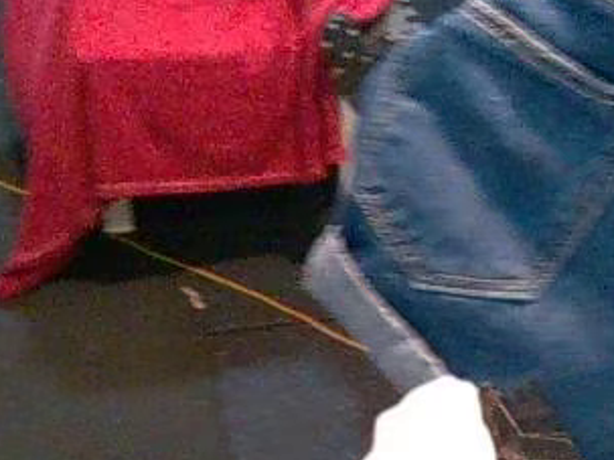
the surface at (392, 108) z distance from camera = 0.358 meters
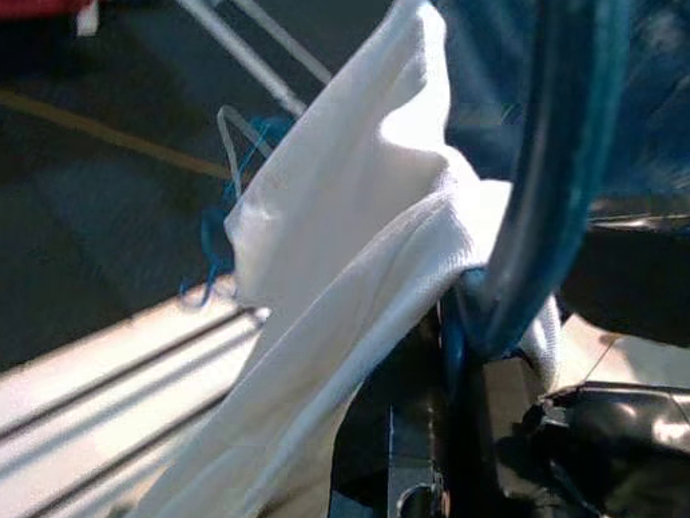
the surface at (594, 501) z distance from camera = 0.062 meters
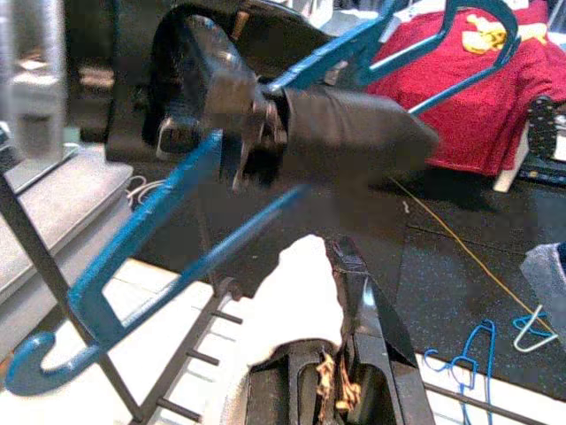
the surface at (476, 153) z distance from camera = 1.153 meters
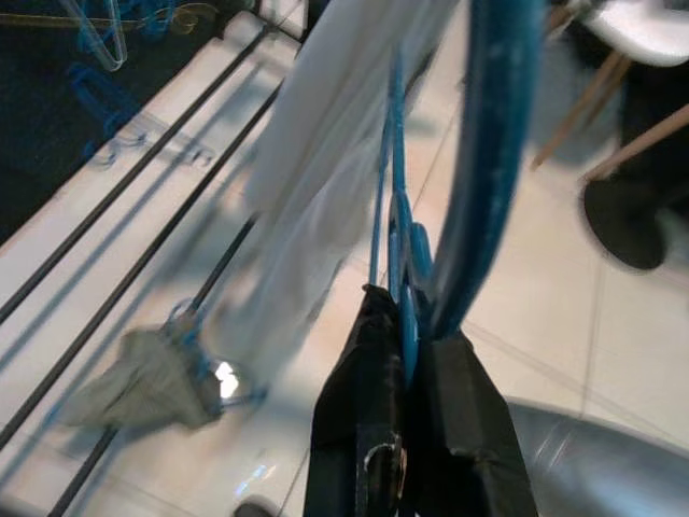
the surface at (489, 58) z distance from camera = 0.075 meters
